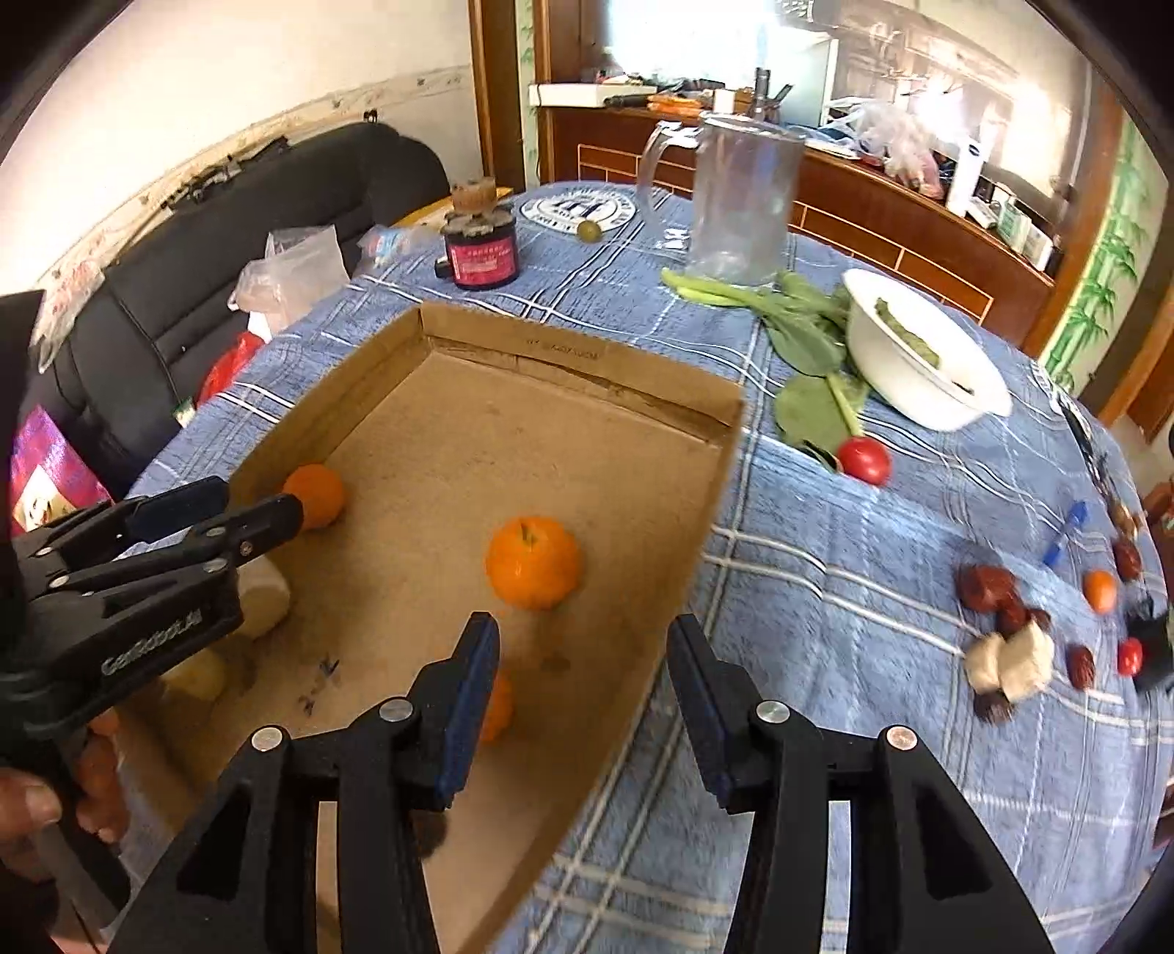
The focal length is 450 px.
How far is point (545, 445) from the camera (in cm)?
22.6
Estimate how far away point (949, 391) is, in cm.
19.4
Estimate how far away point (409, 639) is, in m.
0.168
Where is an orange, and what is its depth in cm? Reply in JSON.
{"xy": [532, 561], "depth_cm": 15.9}
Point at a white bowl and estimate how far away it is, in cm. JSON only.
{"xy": [927, 392], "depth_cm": 21.0}
